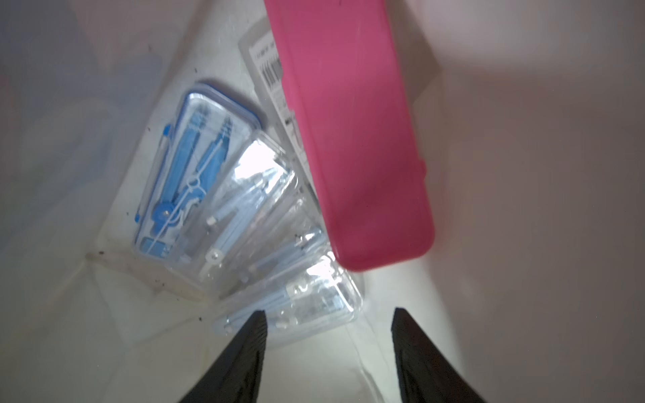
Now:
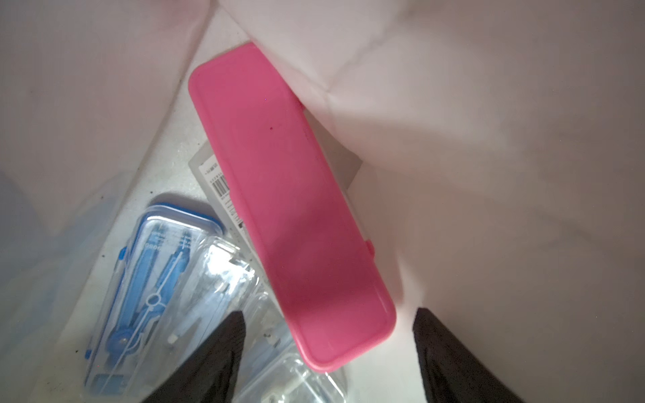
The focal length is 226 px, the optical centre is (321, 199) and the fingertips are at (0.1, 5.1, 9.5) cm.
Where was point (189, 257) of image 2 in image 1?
[229, 147]
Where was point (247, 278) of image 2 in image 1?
[287, 179]
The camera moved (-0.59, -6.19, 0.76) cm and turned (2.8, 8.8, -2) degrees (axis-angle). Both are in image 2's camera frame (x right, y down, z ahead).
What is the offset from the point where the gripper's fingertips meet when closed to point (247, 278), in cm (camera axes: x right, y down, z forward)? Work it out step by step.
Match in image 1: (287, 179)
Lens distortion: small
Corrected for the turn = (287, 179) rotated by (-2.8, -8.8, 2) degrees = (251, 188)
Disparity in y = 188 − 278 = -90 px
Pixels from centre = 188 − 199 = -11 px
Depth = (focal length × move down − pixels from centre × move ahead) ÷ disparity = (226 × (-6.19) − (-11) × 0.76) ÷ (-90) = (-1398.94 − (-8.36)) ÷ (-90) = -1390.58 ÷ (-90) = 15.5 cm
Right of the camera ≈ -5.1 cm
Down from the camera ≈ 5.0 cm
Offset = (right, down, depth) − fingertips = (-5.1, 5.0, 15.5) − (0.1, 5.1, 9.5) = (-5.2, -0.1, 6.0) cm
Would the fingertips close on that exact spot? no
